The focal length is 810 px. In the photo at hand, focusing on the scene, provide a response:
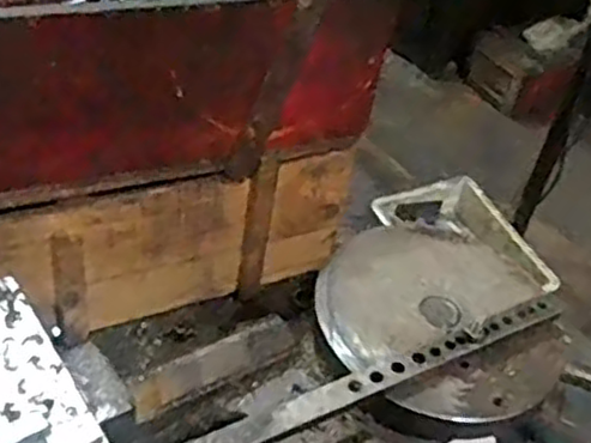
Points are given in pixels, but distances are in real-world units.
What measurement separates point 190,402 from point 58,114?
0.23 metres

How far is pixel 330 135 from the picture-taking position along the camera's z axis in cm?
70.9

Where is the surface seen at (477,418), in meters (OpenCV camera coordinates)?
(0.124, 0.135, 0.555)

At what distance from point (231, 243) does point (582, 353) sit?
1.30 metres

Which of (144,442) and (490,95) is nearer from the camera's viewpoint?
(144,442)

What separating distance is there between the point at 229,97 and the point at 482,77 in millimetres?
2082

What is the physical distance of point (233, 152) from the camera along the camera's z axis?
66.9cm

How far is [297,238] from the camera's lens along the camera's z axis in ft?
2.61

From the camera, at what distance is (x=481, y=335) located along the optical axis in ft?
1.93

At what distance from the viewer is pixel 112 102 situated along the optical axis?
0.58m

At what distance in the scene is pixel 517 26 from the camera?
258.7 cm

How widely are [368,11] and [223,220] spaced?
22.0cm

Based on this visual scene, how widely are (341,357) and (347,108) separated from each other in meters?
0.23

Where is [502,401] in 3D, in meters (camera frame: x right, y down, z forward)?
(0.146, 0.127, 0.572)

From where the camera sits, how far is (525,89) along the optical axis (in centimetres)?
257.4

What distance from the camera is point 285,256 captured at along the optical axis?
818mm

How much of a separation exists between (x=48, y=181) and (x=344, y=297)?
240mm

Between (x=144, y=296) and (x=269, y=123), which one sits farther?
(x=144, y=296)

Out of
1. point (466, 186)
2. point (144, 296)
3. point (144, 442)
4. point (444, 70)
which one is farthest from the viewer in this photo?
point (444, 70)

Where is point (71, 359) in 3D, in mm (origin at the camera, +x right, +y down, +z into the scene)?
(-154, 95, 555)

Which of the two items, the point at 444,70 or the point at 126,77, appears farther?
the point at 444,70

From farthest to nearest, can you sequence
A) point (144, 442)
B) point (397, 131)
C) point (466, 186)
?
point (397, 131) → point (466, 186) → point (144, 442)

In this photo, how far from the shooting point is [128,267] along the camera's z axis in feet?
2.31
